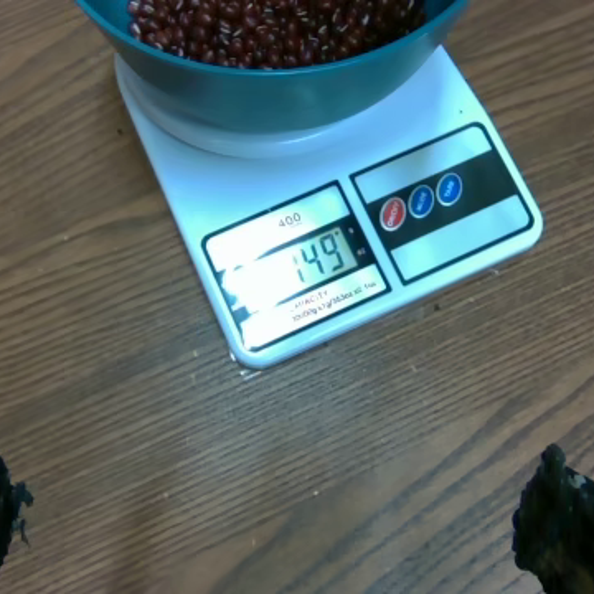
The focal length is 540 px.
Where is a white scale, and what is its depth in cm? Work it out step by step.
Location: (339, 216)
Opposite edges: (177, 219), (473, 92)
Size in pixels = √((473 − 177)² + (219 − 92)²) = 322 px
Actual size ≈ 15.0 cm
Distance from the camera = focal length × actual size / size in pixels = 540 × 15.0 / 322 = 25.2 cm
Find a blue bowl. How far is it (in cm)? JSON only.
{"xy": [302, 98], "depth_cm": 18.0}
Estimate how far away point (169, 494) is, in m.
0.226
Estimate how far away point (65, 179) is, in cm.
27.0
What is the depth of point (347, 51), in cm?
21.7
